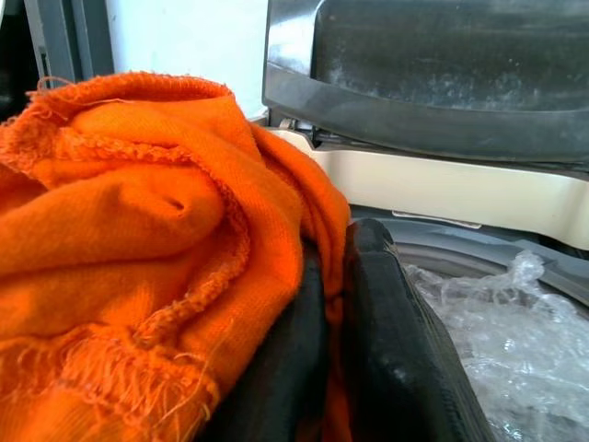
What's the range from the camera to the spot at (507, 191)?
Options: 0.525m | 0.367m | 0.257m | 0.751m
0.367m

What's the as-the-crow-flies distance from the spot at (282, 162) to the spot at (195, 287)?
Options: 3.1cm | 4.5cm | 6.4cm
3.1cm

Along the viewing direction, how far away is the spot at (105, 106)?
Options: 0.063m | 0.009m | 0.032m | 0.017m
0.063m

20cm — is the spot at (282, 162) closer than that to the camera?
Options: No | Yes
Yes

